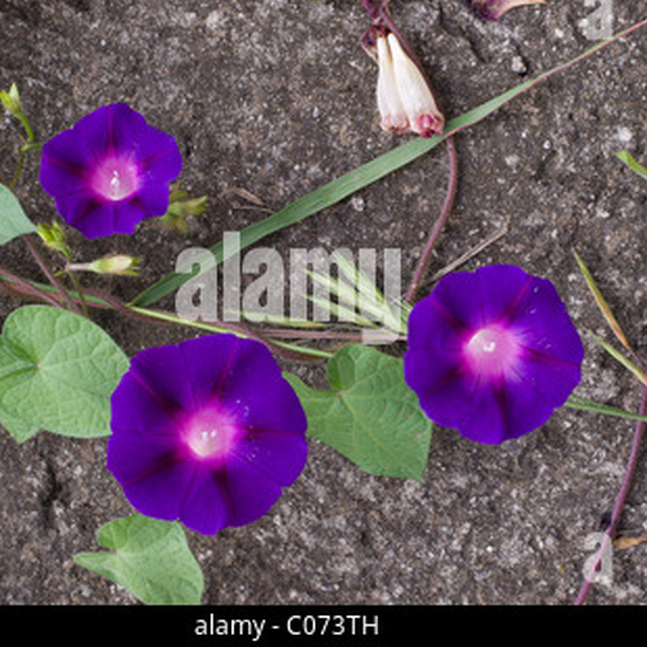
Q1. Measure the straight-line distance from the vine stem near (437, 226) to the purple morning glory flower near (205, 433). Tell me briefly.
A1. My estimate is 104 millimetres.

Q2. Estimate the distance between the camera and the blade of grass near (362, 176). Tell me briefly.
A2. Its depth is about 459 millimetres.

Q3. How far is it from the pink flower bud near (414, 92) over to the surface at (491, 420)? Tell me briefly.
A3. That's roughly 110 millimetres.

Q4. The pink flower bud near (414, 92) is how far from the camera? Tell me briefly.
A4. Estimated at 444 millimetres.

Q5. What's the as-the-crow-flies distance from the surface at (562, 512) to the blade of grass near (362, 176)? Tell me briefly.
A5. approx 131 millimetres

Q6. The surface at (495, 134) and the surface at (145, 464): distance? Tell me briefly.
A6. ~160 millimetres

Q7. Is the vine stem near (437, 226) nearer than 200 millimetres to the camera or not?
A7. No

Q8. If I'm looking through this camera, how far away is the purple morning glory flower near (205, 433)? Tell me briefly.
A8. I'd estimate 416 millimetres.

